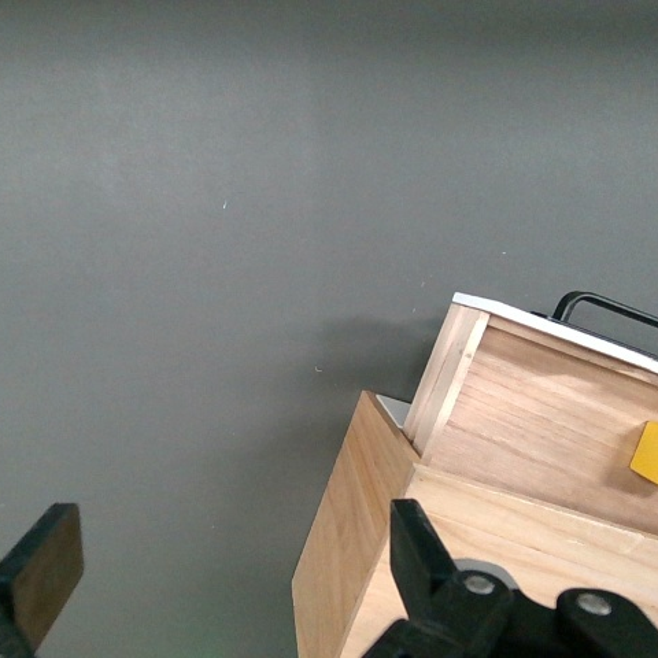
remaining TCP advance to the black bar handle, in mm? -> 273
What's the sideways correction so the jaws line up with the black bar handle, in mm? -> right by 254
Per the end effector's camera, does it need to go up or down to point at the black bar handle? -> up
